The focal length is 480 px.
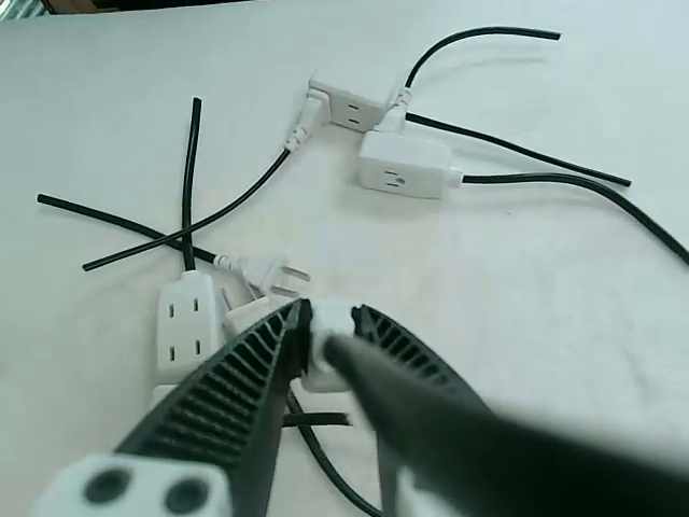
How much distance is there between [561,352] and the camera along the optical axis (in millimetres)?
224

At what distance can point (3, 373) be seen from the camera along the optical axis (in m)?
0.25

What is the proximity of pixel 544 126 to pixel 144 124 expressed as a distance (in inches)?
10.32

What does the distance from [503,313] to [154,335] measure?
175 millimetres

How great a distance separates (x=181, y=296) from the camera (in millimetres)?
236

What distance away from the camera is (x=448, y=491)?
2.71 inches

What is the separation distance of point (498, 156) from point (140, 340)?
8.76 inches

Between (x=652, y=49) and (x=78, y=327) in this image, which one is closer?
(x=78, y=327)

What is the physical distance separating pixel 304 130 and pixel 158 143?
0.329 feet

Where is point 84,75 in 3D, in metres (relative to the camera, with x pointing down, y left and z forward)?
(-0.139, 0.207, 0.371)

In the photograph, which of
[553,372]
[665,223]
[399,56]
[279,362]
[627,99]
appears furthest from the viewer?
[399,56]

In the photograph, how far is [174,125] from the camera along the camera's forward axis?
13.01 inches

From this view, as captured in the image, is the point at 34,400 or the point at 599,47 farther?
the point at 599,47

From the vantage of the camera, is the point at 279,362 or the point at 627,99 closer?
the point at 279,362

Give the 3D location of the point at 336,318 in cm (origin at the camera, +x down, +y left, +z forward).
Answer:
(1.5, 0.5, 12.3)

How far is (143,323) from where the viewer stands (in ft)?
0.83

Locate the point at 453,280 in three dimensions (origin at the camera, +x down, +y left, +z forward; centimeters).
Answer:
(1.1, -5.0, 24.8)

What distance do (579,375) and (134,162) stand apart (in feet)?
0.94

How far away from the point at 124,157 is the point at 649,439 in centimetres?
32.9

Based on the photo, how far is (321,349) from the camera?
11.9cm

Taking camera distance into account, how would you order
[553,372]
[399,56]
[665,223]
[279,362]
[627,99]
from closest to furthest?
[279,362]
[553,372]
[665,223]
[627,99]
[399,56]

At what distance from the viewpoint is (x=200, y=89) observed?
0.35 metres

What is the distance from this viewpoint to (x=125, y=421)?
22.6 cm
